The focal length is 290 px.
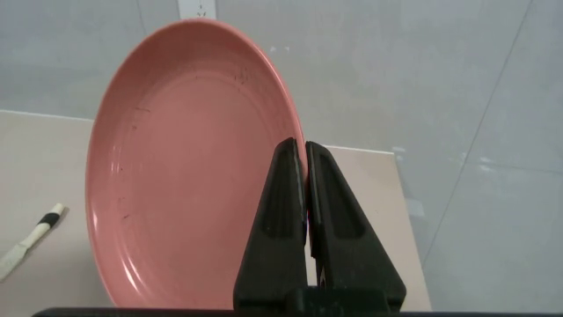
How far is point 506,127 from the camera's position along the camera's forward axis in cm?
60.2

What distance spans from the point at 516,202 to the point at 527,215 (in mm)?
50

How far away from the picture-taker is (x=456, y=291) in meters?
0.874

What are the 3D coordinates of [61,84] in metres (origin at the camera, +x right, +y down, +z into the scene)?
(-0.622, -0.205, 0.811)

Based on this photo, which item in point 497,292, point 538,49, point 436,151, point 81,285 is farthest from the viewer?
point 497,292

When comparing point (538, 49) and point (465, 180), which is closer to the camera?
point (538, 49)

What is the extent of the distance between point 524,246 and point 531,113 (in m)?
0.383

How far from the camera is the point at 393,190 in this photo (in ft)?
2.045

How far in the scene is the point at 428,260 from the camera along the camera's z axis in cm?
83.2

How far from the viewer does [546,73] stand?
0.540 m

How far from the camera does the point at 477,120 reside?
60.8cm

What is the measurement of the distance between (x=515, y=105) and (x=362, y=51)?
32.6cm

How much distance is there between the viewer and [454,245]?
78.5 cm

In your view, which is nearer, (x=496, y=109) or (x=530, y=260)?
(x=496, y=109)

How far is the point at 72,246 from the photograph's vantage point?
18.67 inches

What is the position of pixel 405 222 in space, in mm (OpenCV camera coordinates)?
(241, 127, 555)

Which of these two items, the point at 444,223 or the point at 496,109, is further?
the point at 444,223

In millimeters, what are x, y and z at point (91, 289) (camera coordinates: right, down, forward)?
(-263, 185, 398)

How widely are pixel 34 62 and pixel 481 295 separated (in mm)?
1457

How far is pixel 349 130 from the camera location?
684 millimetres

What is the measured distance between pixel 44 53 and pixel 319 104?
74.8 centimetres

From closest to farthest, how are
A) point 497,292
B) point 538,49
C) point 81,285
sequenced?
point 81,285
point 538,49
point 497,292

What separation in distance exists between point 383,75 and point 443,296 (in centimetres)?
73.9
